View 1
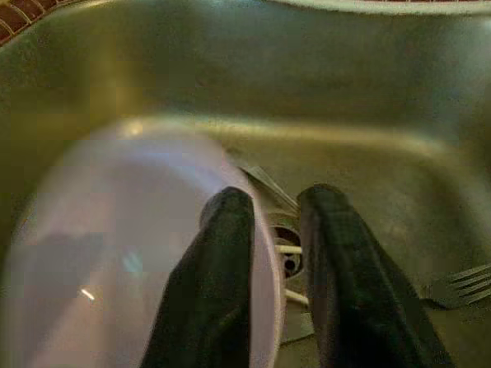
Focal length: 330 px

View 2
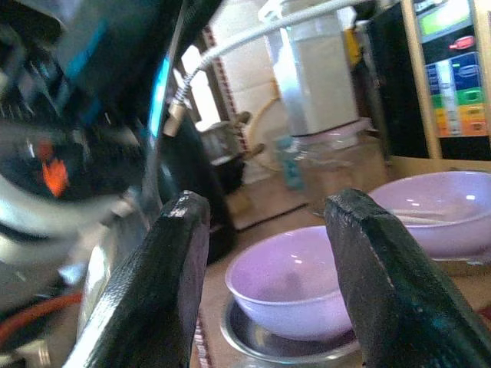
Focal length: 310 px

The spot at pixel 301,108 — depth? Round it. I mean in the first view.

The spot at pixel 301,108 sits about 13 inches away.

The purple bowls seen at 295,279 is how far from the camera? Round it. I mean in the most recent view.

Approximately 13 inches.

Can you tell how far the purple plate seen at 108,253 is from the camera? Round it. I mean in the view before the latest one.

Its depth is about 7 inches.

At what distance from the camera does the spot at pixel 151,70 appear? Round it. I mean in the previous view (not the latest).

About 12 inches.

